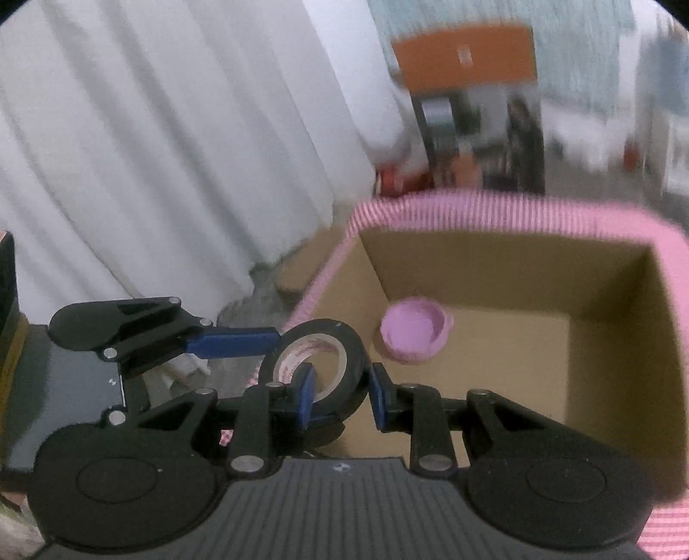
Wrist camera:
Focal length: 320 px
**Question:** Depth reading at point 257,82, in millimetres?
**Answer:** 1062

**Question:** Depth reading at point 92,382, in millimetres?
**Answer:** 102

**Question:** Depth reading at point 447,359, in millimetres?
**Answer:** 310

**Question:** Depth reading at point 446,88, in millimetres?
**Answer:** 825

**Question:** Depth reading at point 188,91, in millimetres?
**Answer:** 877

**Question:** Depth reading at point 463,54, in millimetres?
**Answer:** 710

